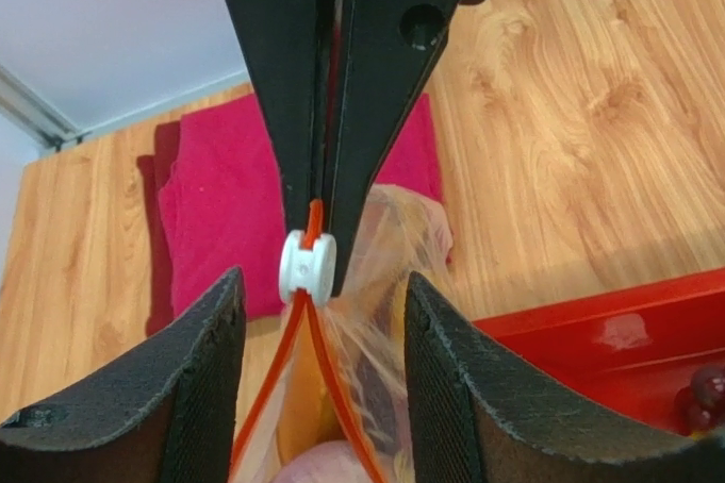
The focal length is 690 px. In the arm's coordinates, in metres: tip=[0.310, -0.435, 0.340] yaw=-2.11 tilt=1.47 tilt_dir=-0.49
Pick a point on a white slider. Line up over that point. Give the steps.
White slider: at (306, 264)
Going straight down, the gripper lands at: (324, 293)
Error right in the image ≈ -0.002 m
Error up in the image ≈ 0.005 m
Image right, in the arm's axes = (cos(yaw), sin(yaw)) = (cos(-2.11), sin(-2.11)) = (-0.513, -0.858)
Image up, in the arm's axes = (-sin(yaw), cos(yaw)) = (0.858, -0.513)
Move = error right * image right + error up * image up = -0.002 * (-0.513, -0.858) + 0.005 * (0.858, -0.513) = (0.005, -0.001) m
New position = tip + move = (0.310, -0.435) + (0.005, -0.001) = (0.315, -0.436) m
Distance to move = sqrt(0.005^2 + (-0.001)^2) = 0.005 m
Lined up to begin with (within 0.02 m)? 0.005 < 0.02, so yes
